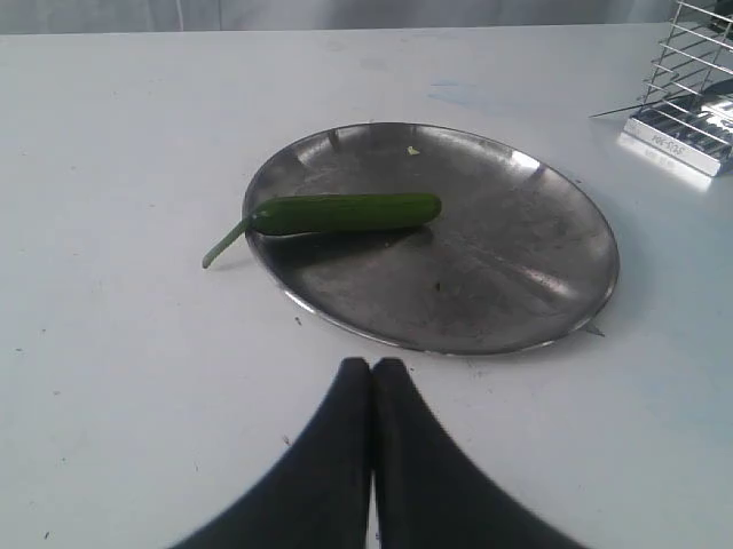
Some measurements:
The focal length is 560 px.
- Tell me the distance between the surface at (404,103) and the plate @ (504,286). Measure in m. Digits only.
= 0.290
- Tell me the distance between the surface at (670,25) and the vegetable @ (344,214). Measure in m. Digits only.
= 0.868
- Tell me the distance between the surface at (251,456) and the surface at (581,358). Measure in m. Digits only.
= 0.180
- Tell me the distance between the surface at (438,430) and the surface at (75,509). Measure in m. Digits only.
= 0.191
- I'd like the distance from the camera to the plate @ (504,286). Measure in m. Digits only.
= 0.342
